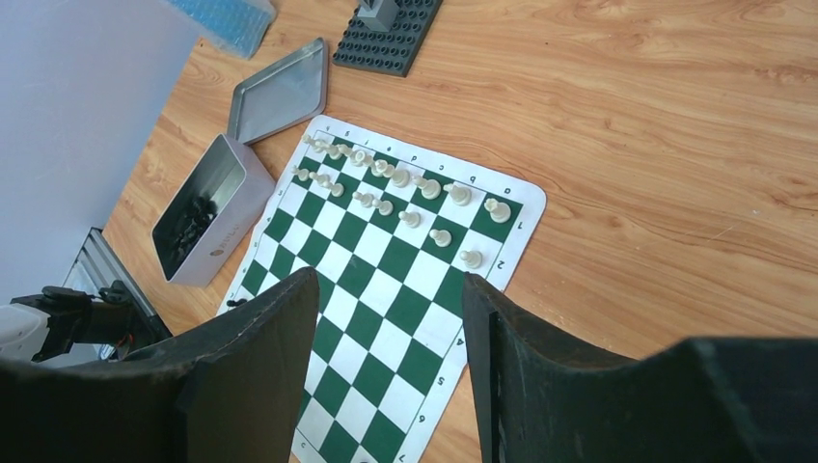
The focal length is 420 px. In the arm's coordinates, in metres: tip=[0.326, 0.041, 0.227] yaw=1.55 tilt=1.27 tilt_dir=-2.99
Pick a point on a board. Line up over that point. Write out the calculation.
Board: at (387, 357)
Where the gripper would land: (536, 331)
Offset right in the picture ≈ -0.140 m
Offset up in the picture ≈ -0.016 m
Picture right, in the arm's axes = (cos(yaw), sin(yaw)) = (cos(1.55), sin(1.55)) = (0.021, 1.000)
Picture up, in the arm's axes = (-sin(yaw), cos(yaw)) = (-1.000, 0.021)
Move = offset right × picture right + offset up × picture up = -0.140 × (0.021, 1.000) + (-0.016) × (-1.000, 0.021) = (0.013, -0.140) m
Goal = tip + move = (0.326, 0.041) + (0.013, -0.140) = (0.339, -0.099) m
Length of the move = √(0.013² + (-0.140)²) = 0.141 m
Lined up to begin with (within 0.02 m)? 0.141 ≥ 0.02, so no
